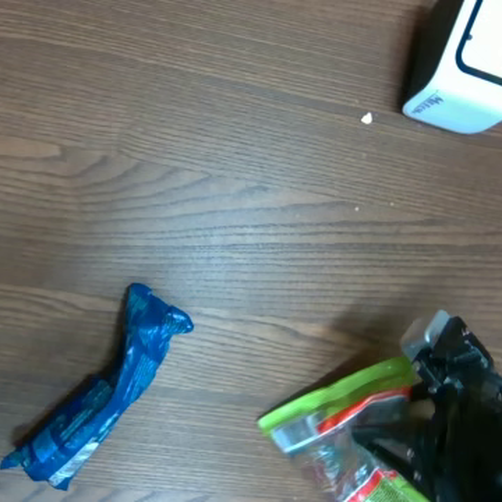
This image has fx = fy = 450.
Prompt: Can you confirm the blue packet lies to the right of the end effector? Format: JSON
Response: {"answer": false}

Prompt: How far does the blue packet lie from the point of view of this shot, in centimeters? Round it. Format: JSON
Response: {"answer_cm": 34}

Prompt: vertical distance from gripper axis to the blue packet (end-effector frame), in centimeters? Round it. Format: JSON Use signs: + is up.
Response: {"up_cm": -22}

